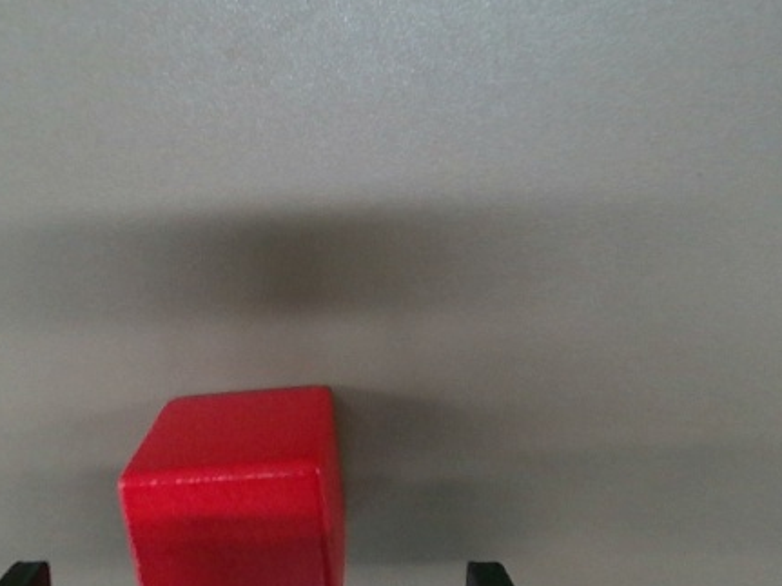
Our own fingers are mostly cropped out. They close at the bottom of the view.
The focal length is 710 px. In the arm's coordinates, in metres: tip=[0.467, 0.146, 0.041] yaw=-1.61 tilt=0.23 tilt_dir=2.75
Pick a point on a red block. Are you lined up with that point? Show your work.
Red block: at (234, 517)
Where the gripper would land: (261, 574)
Error right in the picture ~ -0.006 m
Error up in the picture ~ 0.015 m
Picture right, in the arm's axes = (cos(yaw), sin(yaw)) = (cos(-1.61), sin(-1.61)) = (-0.039, -0.999)
Picture up, in the arm's axes = (-sin(yaw), cos(yaw)) = (0.999, -0.039)
Move = error right * picture right + error up * picture up = -0.006 * (-0.039, -0.999) + 0.015 * (0.999, -0.039) = (0.015, 0.005) m
New position = tip + move = (0.467, 0.146) + (0.015, 0.005) = (0.482, 0.151) m
Length of the move = sqrt(0.015**2 + 0.005**2) = 0.016 m
Lined up (within 0.02 m)? 0.016 < 0.02, so yes
